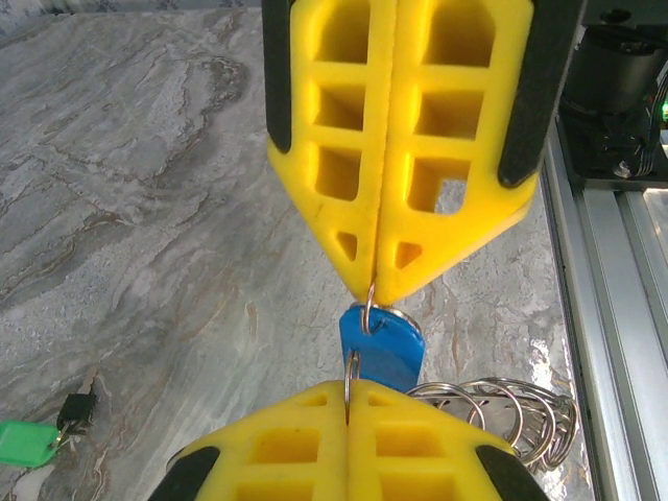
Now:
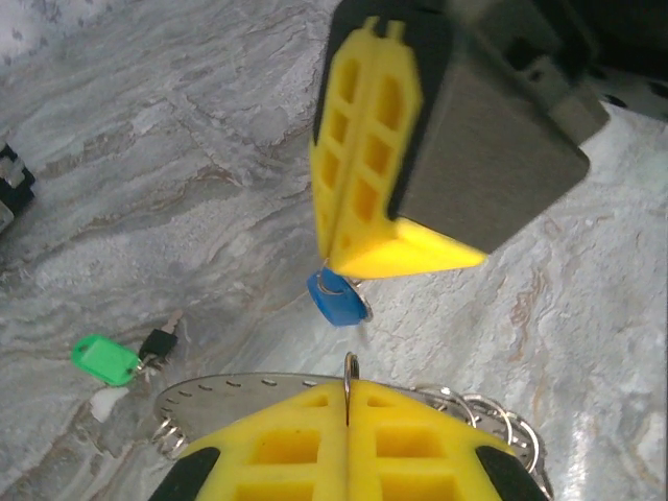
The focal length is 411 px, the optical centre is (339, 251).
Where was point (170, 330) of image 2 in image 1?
[87, 390]
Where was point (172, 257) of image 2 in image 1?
[74, 316]
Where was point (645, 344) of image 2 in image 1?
[537, 266]
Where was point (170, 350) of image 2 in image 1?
[91, 410]
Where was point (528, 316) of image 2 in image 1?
hidden
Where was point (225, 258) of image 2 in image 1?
[131, 300]
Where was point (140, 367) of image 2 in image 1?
[60, 439]
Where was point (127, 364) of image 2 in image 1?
[47, 440]
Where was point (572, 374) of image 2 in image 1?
[481, 312]
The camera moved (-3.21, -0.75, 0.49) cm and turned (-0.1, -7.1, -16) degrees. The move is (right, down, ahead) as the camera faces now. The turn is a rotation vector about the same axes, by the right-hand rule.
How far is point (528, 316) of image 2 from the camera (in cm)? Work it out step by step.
Same point in image 1: hidden, so can't triangulate
Estimated depth: about 26.5 cm
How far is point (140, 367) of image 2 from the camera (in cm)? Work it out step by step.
Same point in image 1: (60, 439)
Lens distortion: small
With the camera's turn undone = (60, 439) rotated by (0.1, 7.1, 16) degrees = (92, 353)
Parallax in x = 92 - 140 = -48 px
Pixels from centre = 92 - 339 = -247 px
Depth = (focal length * move right - pixels from centre * move ahead) / parallax = (411 * (-3.21) - (-247) * 0.49) / (-48) = (-1319.31 - (-121.03)) / (-48) = -1198.28 / (-48) = 25.0 cm
